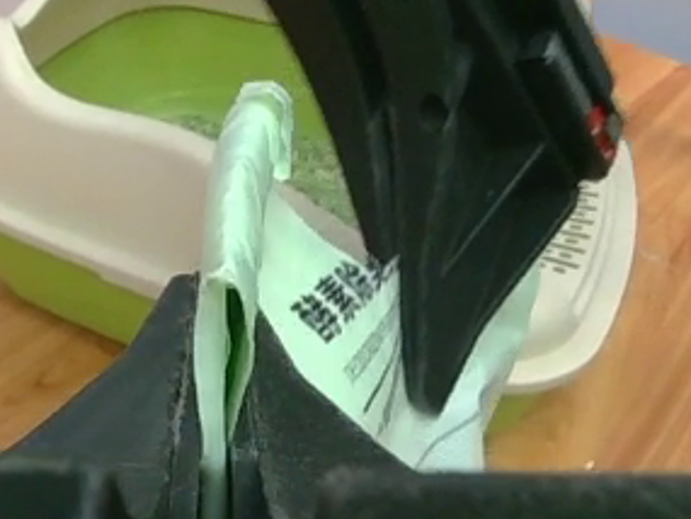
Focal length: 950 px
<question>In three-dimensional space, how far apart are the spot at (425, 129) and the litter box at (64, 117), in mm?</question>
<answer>about 236 mm</answer>
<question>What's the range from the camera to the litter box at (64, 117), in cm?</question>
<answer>about 42.3 cm</answer>
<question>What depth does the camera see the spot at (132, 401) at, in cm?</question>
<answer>about 9.4 cm</answer>
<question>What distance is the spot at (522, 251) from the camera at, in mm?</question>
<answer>about 277 mm</answer>
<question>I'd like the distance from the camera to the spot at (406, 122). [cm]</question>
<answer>about 24.6 cm</answer>
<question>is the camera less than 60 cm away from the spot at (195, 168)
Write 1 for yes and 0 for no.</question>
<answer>1</answer>
